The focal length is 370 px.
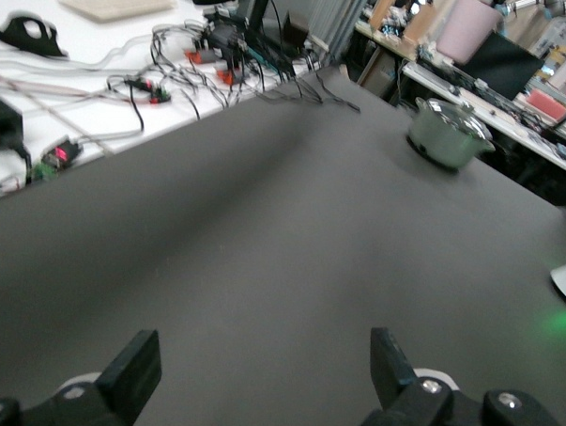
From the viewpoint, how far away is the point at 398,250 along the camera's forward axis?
736 millimetres

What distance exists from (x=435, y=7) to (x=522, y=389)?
8.840 feet

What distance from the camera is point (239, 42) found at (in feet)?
3.656

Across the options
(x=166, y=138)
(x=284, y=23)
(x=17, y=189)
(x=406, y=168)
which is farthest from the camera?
(x=284, y=23)

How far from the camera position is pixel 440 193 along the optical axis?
1.041 m

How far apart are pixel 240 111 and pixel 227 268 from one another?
50.4 cm

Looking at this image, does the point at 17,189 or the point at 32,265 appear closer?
the point at 32,265

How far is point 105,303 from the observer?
0.415 metres

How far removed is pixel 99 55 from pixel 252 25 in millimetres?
498

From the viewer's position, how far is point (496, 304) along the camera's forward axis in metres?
0.736

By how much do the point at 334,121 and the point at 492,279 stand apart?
2.012 feet

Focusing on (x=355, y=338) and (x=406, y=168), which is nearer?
(x=355, y=338)

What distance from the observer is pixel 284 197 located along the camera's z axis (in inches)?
27.88

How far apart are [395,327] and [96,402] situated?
1.773ft

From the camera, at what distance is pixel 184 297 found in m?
0.460

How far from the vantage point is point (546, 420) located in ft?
0.289

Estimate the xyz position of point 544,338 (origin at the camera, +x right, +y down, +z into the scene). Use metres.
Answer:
(0.529, 0.252, 0.718)

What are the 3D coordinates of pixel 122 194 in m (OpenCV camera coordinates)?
(-0.240, -0.028, 0.546)

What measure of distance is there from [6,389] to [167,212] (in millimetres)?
290

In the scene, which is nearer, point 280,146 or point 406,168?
point 280,146

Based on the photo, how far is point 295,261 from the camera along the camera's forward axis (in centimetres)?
58.9

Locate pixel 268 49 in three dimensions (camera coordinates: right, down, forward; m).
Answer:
(-0.047, -0.550, 1.224)

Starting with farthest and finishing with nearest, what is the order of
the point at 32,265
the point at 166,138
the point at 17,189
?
the point at 166,138, the point at 17,189, the point at 32,265
